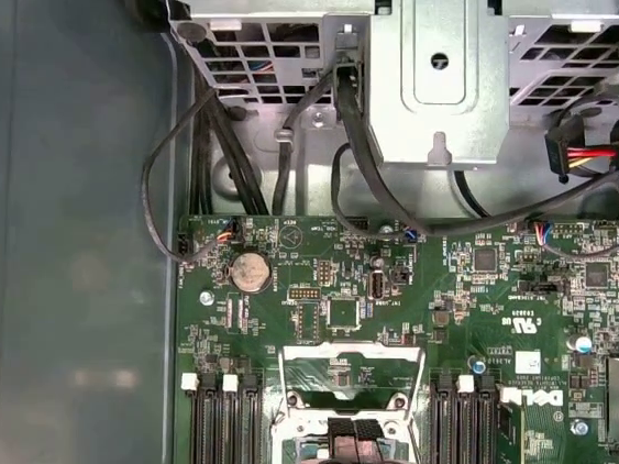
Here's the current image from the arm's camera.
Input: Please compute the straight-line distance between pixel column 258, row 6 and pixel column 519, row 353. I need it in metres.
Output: 0.202 m
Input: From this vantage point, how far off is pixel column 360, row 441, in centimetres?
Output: 12.5 cm
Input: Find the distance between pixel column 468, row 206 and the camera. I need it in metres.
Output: 0.239 m
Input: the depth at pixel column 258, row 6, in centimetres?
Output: 15.9 cm
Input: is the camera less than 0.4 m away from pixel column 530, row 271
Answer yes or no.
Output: yes
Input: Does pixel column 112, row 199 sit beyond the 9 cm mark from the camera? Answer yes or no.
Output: yes
